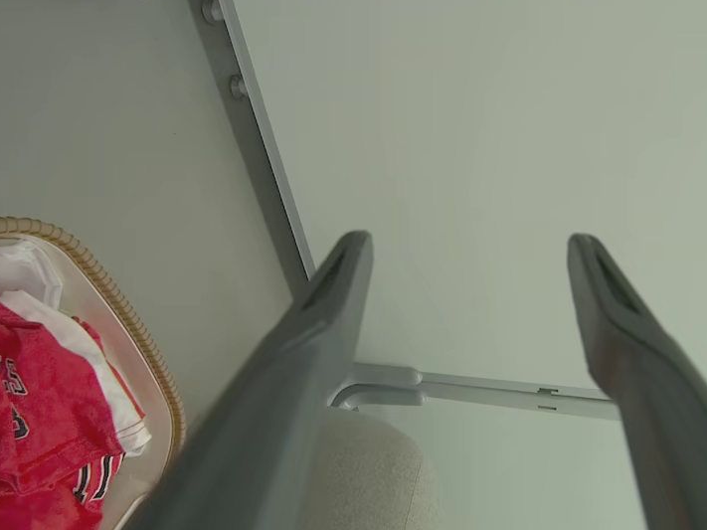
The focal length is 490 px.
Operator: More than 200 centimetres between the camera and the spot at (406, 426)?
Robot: no
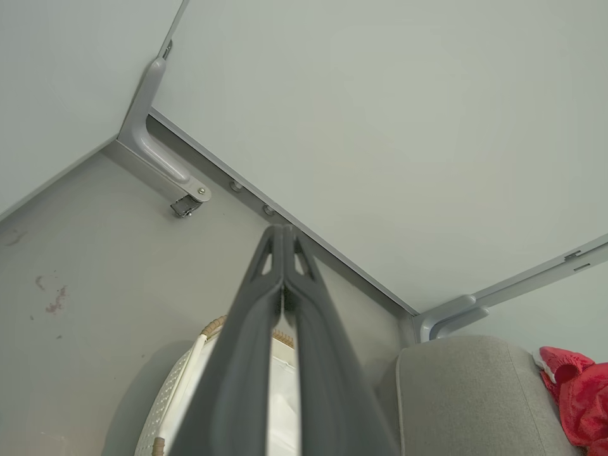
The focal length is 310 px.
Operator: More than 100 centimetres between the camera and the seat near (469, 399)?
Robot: no
